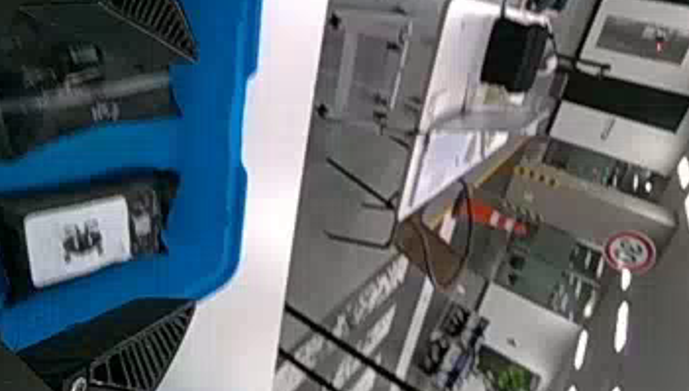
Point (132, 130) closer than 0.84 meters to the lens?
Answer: yes
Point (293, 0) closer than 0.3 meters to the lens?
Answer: no
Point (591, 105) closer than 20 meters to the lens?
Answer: yes
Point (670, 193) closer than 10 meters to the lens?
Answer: yes
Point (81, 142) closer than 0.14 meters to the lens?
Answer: no
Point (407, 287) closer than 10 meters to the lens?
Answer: yes
